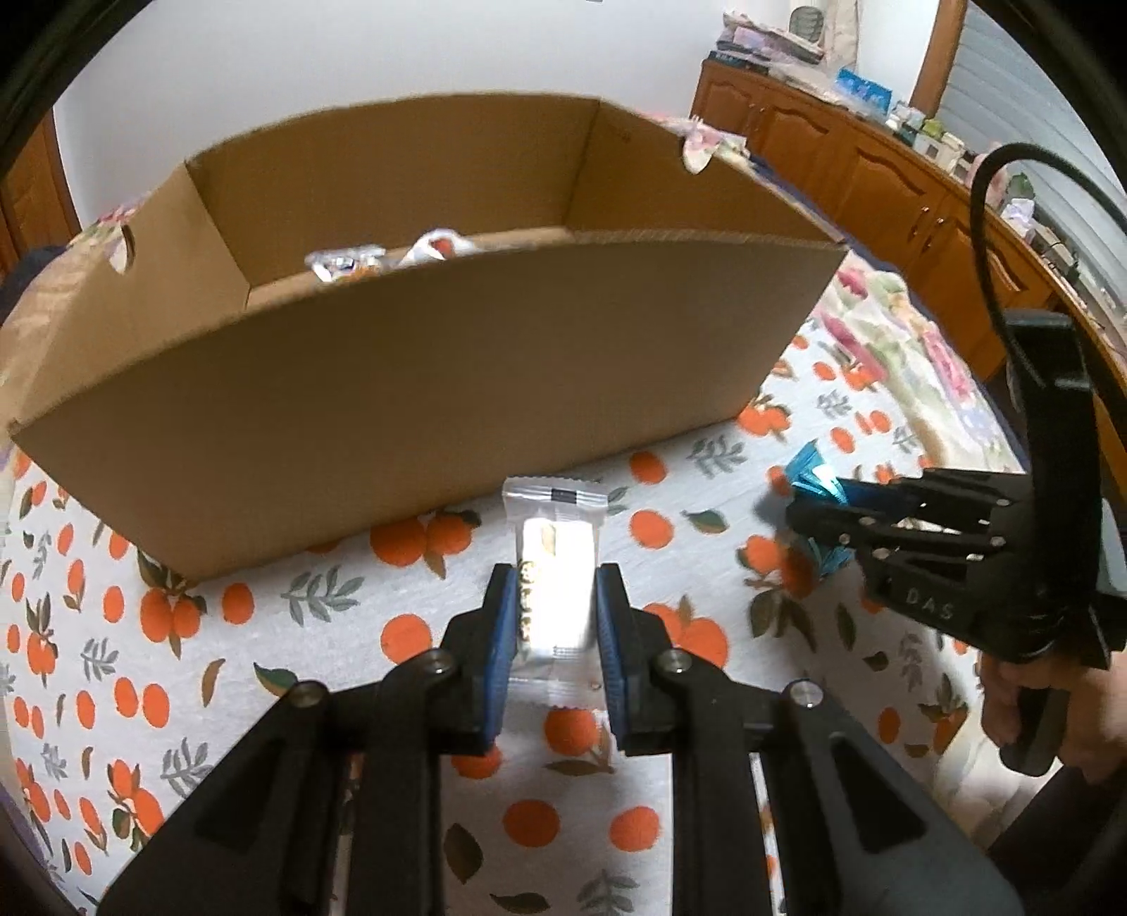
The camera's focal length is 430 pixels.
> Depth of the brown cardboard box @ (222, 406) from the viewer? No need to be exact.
Maybe 3 inches.
